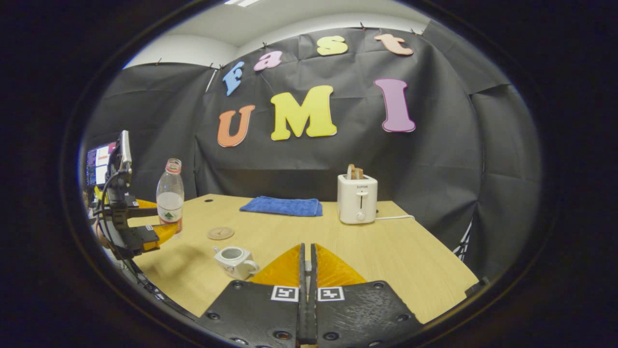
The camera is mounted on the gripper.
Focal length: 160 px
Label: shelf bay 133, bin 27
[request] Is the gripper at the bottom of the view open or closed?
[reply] The gripper is closed, or very nearly so.
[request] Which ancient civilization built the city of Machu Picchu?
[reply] The Inca built Machu Picchu.
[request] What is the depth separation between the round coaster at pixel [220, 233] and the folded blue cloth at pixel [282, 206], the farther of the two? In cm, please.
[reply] approximately 26.0cm
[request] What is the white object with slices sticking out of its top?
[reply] It is a toaster with bread in it.
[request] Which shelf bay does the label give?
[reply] Shelf bay 133.
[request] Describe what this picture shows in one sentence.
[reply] A gripper reaches over a light wooden table with a toaster, a blue cloth, a bottle, a coaster and a white mug on it, in front of a black curtain with colourful letters.
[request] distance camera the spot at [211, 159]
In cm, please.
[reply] approximately 93.4cm
